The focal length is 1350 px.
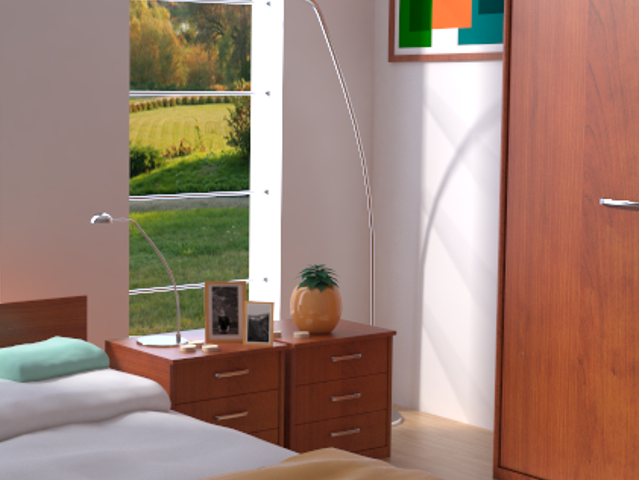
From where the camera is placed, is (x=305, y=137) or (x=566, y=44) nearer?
(x=566, y=44)

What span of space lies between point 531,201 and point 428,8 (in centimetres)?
118

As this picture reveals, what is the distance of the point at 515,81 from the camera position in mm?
4216

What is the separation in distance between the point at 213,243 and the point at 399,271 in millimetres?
1860

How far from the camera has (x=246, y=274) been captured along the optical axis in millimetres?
7026

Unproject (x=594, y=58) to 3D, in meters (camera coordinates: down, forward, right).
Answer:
(-0.52, 4.00, 0.78)

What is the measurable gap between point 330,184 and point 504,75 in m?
1.17

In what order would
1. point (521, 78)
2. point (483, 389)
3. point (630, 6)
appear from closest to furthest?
point (630, 6) → point (521, 78) → point (483, 389)

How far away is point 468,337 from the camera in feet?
16.6

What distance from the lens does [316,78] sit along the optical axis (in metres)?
5.15

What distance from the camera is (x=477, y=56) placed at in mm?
4917

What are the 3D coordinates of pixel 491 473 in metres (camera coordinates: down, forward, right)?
(0.74, 4.44, 0.54)

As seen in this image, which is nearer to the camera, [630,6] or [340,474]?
[340,474]

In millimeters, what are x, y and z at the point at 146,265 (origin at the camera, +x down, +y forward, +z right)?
(129, 6829, -881)

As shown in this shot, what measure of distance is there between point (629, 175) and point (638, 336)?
453mm

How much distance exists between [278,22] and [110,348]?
1.51 metres

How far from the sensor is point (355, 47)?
527 centimetres

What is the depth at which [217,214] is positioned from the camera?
6.94m

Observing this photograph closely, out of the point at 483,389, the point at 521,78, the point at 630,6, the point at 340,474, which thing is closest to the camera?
the point at 340,474

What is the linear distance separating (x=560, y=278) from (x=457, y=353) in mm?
1033

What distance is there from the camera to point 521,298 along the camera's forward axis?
425 centimetres

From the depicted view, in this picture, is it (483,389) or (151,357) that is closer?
(151,357)

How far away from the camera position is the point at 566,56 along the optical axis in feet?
13.3
